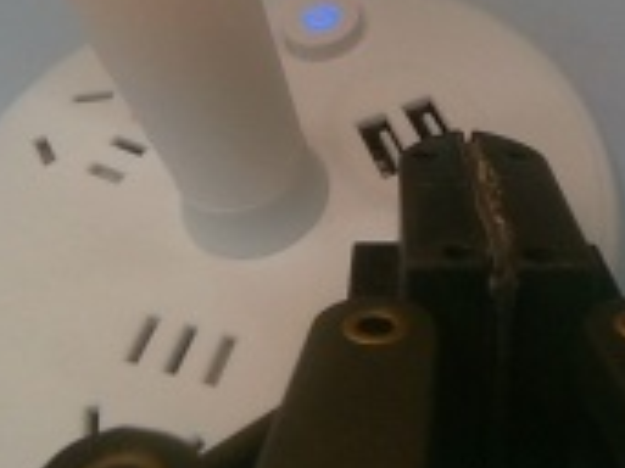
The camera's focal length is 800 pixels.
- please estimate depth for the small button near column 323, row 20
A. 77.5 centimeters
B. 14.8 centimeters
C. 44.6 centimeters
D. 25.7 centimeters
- B
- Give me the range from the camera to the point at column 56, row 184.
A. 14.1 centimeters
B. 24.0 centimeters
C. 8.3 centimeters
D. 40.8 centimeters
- A
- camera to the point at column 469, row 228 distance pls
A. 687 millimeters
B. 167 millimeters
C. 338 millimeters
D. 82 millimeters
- D
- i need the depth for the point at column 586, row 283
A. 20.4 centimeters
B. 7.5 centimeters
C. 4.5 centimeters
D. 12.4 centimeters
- B
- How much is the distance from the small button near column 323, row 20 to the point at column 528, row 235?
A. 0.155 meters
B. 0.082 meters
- B
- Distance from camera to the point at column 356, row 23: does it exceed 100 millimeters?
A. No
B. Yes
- B
